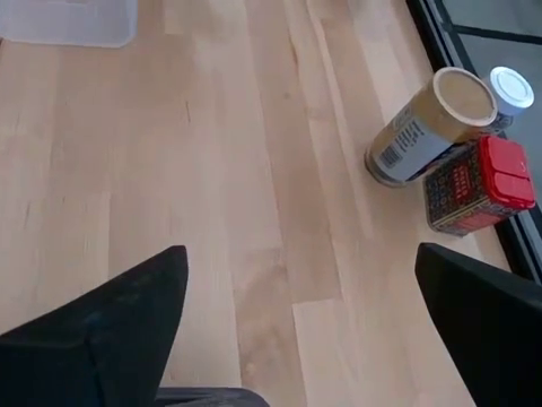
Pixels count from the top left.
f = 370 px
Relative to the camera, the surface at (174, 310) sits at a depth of 9.6 centimeters.
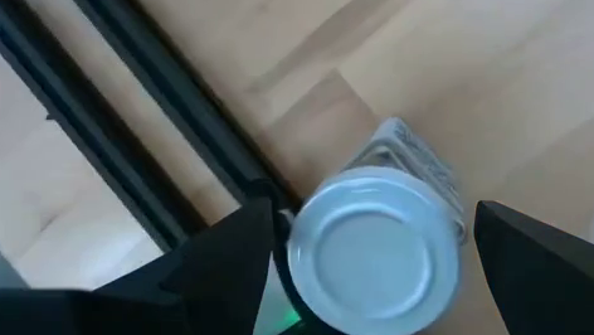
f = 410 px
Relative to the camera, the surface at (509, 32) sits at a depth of 17.5 centimeters.
